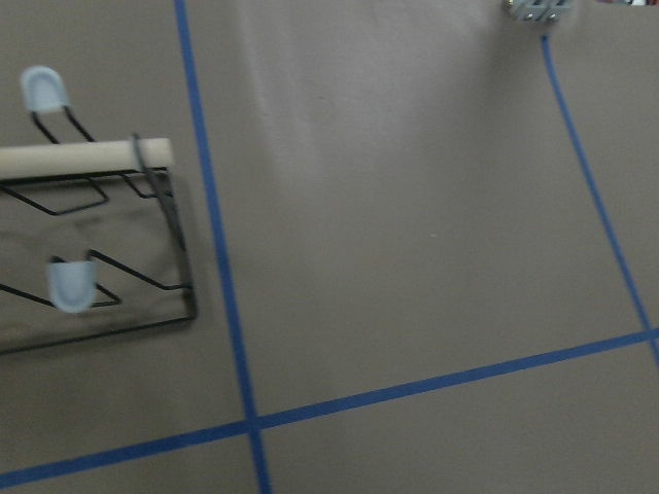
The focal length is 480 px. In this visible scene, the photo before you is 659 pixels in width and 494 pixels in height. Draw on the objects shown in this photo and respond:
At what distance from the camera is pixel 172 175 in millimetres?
410

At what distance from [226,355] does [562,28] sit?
551mm

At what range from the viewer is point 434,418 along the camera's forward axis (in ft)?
1.395

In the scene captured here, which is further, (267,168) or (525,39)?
(525,39)

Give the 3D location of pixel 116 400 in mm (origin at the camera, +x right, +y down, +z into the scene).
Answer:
(-160, 115, 360)

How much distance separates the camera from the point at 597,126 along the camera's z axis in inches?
22.18

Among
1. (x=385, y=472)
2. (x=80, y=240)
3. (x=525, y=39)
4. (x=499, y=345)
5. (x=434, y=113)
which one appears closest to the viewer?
(x=80, y=240)

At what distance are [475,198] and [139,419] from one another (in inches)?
14.51

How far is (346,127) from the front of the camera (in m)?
0.468

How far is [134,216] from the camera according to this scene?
393 mm

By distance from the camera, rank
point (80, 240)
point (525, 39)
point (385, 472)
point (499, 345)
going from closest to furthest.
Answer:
point (80, 240) → point (385, 472) → point (499, 345) → point (525, 39)

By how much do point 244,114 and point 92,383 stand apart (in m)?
0.260

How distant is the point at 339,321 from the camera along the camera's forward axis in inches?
16.61

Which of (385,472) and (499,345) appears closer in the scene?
(385,472)

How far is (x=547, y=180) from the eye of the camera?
523 mm

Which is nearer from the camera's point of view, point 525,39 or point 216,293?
point 216,293

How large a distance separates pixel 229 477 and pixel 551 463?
29.7cm

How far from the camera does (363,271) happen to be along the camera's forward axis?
43.9 centimetres

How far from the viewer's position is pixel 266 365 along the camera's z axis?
0.396 metres

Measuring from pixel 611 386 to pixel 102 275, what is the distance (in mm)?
493

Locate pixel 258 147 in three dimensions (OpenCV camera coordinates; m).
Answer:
(-0.065, -0.093, 0.438)

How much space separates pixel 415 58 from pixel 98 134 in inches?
12.76

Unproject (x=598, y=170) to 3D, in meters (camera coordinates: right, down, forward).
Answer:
(0.309, -0.090, 0.548)
